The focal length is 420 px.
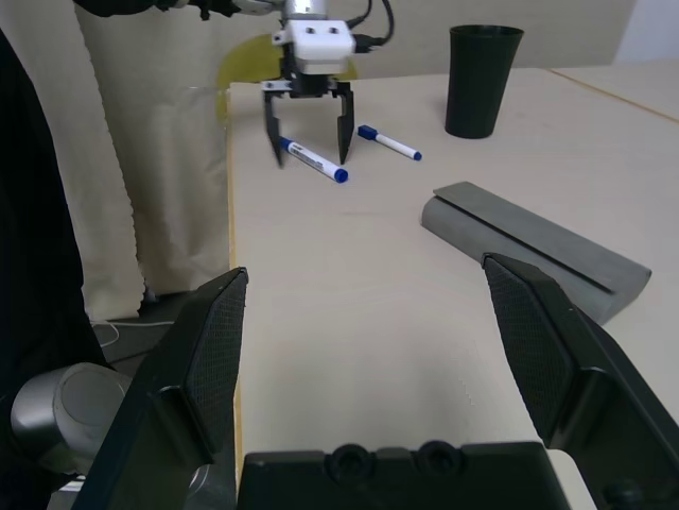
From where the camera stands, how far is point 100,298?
1257 mm

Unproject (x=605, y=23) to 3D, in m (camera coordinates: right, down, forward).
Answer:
(0.765, -0.659, 1.174)

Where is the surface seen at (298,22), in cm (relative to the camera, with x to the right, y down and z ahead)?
(-3.4, -21.5, 38.3)

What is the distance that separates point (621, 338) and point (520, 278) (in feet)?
0.689

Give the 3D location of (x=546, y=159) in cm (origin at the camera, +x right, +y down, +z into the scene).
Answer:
(24.0, -11.0, 47.2)

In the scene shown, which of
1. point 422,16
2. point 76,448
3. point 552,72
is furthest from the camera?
point 422,16

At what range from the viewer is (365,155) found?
0.487 metres

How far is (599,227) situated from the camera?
1.189 ft

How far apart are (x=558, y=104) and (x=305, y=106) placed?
0.382 metres

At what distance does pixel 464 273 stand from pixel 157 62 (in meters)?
0.937

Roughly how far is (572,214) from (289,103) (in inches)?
16.98

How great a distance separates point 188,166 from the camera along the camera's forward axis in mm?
1127

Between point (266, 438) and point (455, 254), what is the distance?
202mm

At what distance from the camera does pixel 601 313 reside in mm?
255

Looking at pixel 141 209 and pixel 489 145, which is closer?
pixel 489 145

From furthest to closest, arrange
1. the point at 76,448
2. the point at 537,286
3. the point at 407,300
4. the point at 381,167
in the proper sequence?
1. the point at 381,167
2. the point at 76,448
3. the point at 407,300
4. the point at 537,286

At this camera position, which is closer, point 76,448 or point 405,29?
point 76,448

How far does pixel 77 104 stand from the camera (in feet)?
3.036

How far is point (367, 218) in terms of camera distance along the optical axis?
0.380 m

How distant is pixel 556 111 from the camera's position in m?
0.604

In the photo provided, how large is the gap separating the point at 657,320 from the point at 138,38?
105.6 cm

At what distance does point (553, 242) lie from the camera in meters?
0.294

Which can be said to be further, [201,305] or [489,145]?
[489,145]
